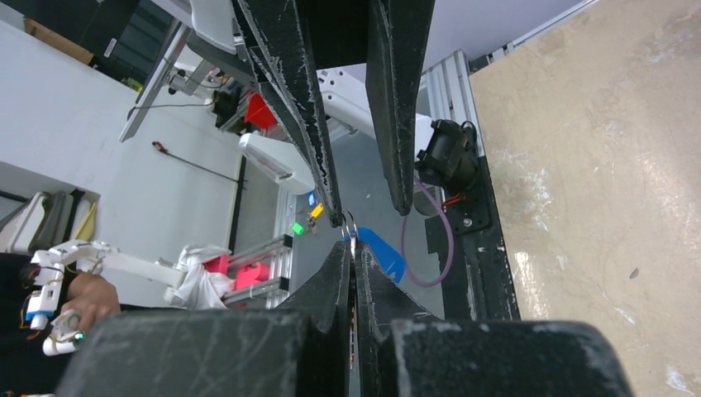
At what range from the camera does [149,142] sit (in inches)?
100.66

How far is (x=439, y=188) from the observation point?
0.653 m

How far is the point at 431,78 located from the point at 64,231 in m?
2.239

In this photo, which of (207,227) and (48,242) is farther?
(207,227)

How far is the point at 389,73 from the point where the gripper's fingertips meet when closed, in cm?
7.6

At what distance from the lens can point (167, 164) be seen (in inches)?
102.73

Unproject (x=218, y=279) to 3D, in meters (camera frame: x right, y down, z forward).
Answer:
(-0.396, 0.218, 1.022)

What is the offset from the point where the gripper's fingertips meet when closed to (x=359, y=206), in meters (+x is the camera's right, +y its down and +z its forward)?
(0.006, -0.020, 0.635)

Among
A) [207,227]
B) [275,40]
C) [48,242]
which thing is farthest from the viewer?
[207,227]

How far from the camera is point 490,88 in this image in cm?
66.7

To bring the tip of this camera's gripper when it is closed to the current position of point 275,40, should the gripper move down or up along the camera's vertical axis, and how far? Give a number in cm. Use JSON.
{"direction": "up", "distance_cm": 7.6}

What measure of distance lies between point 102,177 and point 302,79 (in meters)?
2.670

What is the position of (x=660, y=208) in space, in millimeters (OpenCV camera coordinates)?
(365, 5, 428)

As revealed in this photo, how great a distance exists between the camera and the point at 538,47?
628 millimetres

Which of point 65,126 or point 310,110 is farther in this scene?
point 65,126

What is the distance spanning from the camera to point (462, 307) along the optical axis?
0.542 metres

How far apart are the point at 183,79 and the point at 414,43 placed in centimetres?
115.5

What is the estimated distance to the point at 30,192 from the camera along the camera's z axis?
6.997 ft

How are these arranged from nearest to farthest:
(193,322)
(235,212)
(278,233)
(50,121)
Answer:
(193,322) < (278,233) < (50,121) < (235,212)

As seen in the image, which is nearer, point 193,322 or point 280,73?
point 193,322

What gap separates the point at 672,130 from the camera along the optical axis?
1.468ft

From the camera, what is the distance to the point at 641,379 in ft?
1.262

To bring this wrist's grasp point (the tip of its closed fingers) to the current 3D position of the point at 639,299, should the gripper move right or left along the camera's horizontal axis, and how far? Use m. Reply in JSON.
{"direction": "right", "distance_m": 0.328}

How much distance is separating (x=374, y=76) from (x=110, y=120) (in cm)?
284.4

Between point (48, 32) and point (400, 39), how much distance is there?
301.5 cm

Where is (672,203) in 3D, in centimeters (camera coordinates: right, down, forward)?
(37.5, 0.0, 42.1)

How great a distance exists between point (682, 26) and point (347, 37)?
58.9 centimetres
